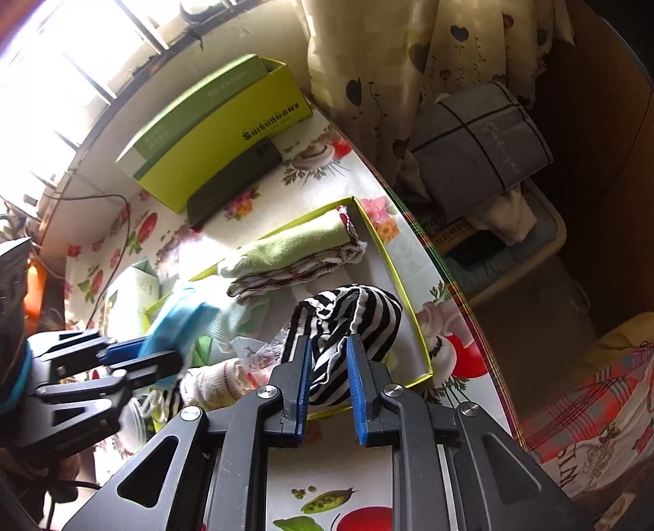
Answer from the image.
### What's the depth to the striped sock located at [348, 322]? Round it. Don't use digits.
Fifteen centimetres.

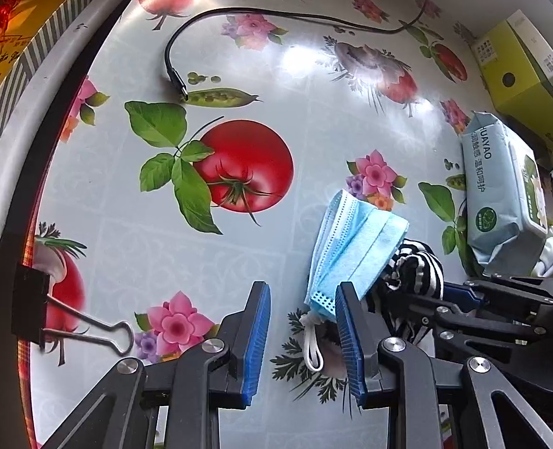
### What's the depth to the sock located at [418, 272]? Round it. Don't use digits.
Seventeen centimetres.

